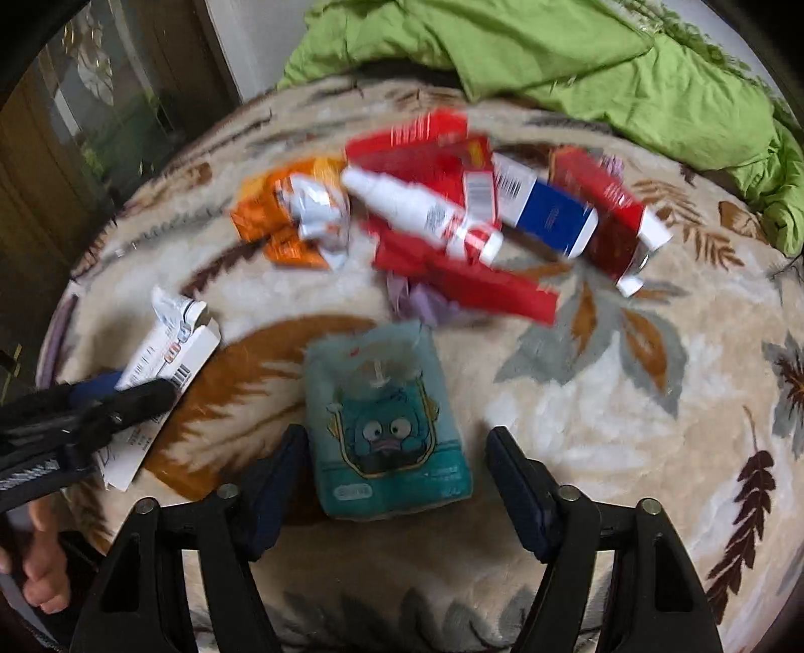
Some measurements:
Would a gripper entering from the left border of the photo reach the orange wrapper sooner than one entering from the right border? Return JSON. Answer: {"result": "yes"}
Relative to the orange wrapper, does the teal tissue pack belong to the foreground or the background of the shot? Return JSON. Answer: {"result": "the foreground"}
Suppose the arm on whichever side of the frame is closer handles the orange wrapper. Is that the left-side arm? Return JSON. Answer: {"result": "yes"}
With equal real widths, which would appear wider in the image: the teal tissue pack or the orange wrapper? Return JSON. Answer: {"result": "the teal tissue pack"}
